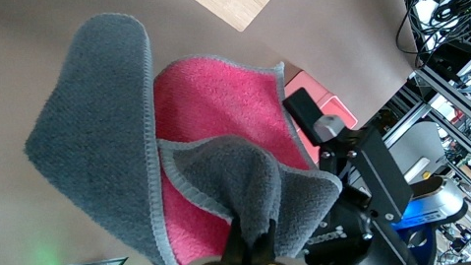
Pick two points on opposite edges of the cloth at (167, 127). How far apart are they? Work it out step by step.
Actual span ≈ 13.4 cm
Opposite edges: (69, 50), (308, 237)
Apparent span = √((308 − 69)² + (237 − 50)²) = 303 px
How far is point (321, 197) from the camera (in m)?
0.162
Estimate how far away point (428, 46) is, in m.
1.282
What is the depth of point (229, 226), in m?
0.150
